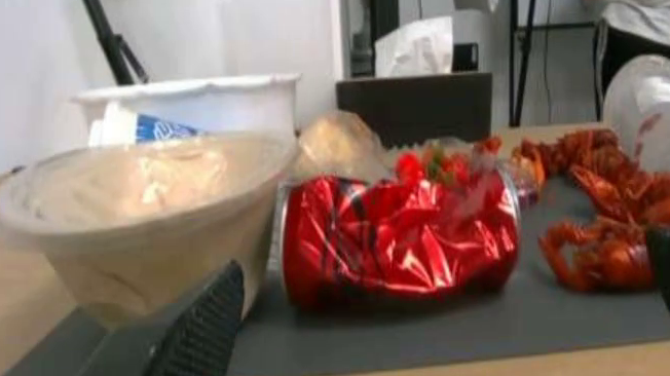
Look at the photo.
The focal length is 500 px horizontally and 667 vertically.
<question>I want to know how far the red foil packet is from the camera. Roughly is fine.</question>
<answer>Roughly 272 mm</answer>
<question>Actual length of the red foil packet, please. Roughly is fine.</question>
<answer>Roughly 126 mm</answer>
